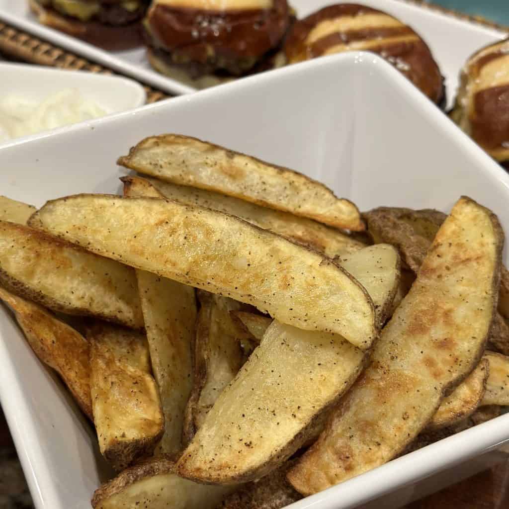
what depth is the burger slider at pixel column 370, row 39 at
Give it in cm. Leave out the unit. 38.7
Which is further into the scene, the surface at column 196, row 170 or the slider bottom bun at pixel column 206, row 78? slider bottom bun at pixel column 206, row 78
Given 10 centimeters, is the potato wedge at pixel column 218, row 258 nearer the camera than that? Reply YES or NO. NO
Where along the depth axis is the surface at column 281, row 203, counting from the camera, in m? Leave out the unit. 0.266
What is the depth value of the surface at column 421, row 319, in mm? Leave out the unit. 246
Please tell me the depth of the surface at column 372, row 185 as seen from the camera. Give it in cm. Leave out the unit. 31.2
